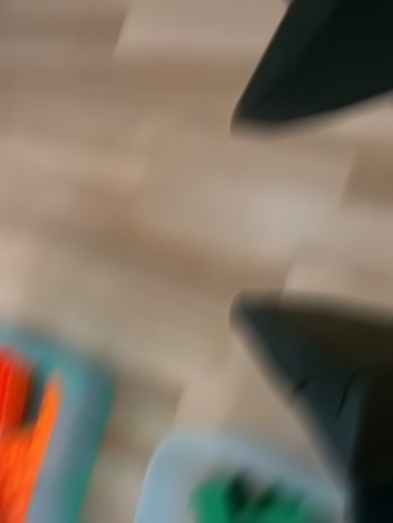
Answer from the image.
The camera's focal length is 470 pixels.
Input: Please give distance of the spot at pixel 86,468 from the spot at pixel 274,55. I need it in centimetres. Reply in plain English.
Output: I get 29.6 cm.
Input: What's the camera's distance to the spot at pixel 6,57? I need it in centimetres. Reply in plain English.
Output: The depth is 40.0 cm.
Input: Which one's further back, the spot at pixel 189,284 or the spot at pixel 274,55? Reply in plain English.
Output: I think the spot at pixel 189,284.
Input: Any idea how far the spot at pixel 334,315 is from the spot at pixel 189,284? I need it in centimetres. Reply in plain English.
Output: 22.1 cm
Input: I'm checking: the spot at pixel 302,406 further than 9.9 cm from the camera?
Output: No.
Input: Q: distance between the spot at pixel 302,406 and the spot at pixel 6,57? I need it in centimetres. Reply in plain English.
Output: Estimated: 42.6 cm.
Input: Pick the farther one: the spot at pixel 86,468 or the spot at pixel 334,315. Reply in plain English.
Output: I'd go with the spot at pixel 86,468.
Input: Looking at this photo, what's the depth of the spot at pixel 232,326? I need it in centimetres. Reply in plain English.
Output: I'd say 29.2 cm.
